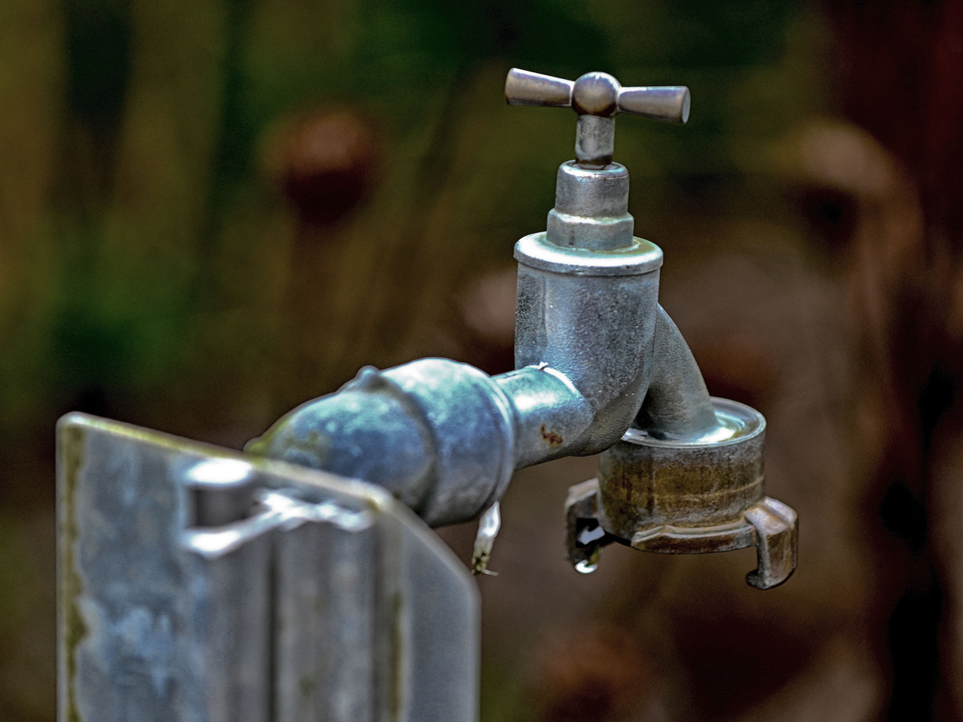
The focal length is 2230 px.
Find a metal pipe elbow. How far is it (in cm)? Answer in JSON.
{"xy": [410, 436], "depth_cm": 50.9}
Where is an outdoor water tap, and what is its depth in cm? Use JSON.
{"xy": [568, 382], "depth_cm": 59.3}
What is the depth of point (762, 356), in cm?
80.3
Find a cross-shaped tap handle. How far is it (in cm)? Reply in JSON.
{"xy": [597, 106], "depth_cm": 59.2}
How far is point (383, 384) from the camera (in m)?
0.517
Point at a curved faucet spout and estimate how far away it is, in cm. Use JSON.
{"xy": [676, 390], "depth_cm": 63.7}
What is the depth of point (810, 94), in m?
0.774
